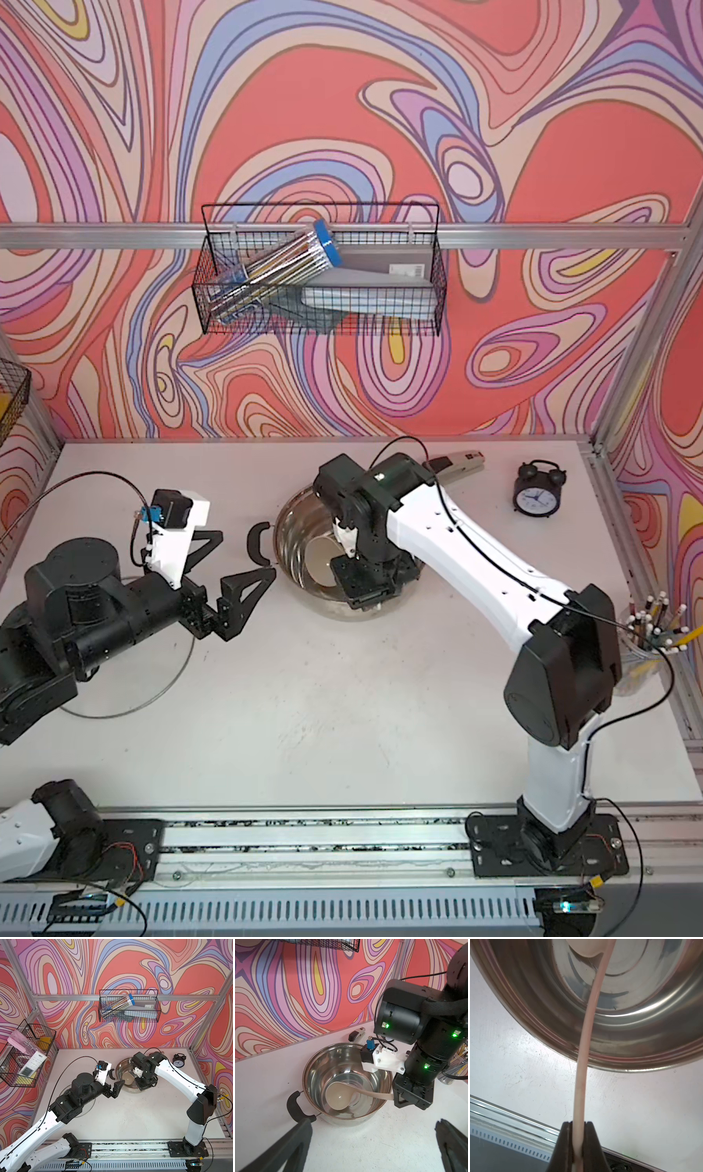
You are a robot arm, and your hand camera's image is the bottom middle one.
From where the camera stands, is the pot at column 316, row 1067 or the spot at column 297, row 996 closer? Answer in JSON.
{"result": "pot at column 316, row 1067"}

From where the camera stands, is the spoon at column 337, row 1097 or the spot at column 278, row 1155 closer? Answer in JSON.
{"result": "spot at column 278, row 1155"}

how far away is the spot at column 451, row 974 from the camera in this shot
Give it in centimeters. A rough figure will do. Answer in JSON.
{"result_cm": 14}

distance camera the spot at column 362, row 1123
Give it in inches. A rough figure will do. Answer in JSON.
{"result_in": 16}

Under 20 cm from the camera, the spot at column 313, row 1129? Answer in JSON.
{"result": false}

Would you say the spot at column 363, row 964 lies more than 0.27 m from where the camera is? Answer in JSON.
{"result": true}

